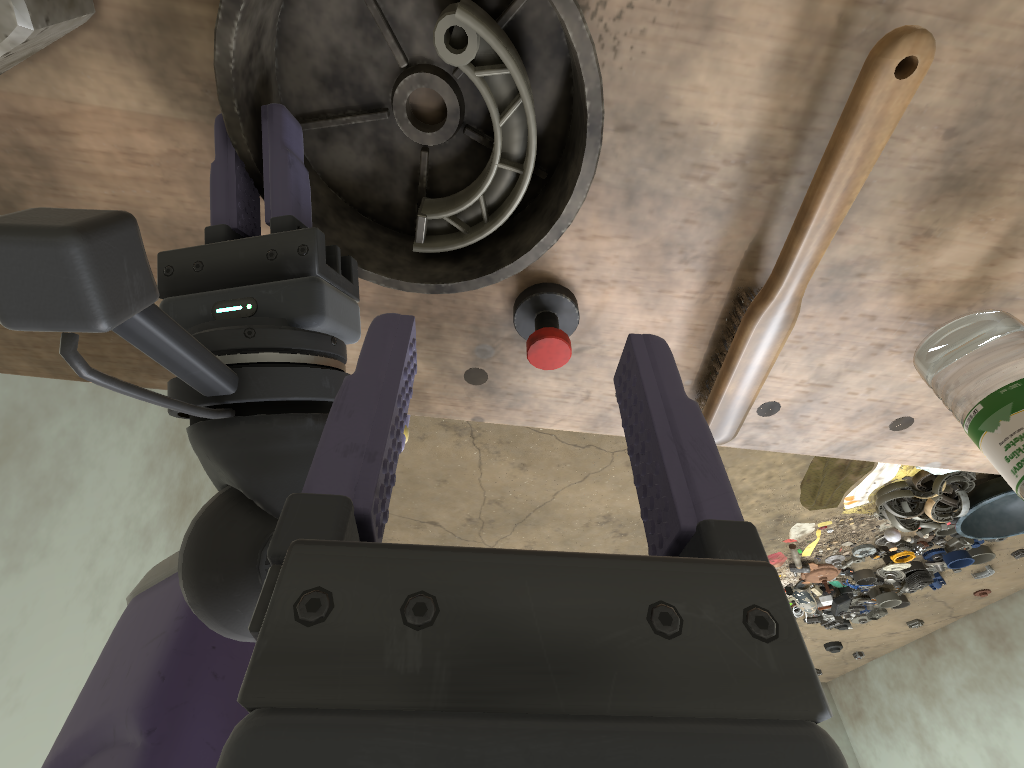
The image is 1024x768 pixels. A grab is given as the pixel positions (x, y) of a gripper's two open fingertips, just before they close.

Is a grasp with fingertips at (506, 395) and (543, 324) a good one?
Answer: No

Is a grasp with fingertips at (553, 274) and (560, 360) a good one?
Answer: Yes

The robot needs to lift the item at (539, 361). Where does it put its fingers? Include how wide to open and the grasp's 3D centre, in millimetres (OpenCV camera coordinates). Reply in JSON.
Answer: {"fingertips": [[509, 324], [583, 318]], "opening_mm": 48, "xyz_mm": [22, -41, 324]}

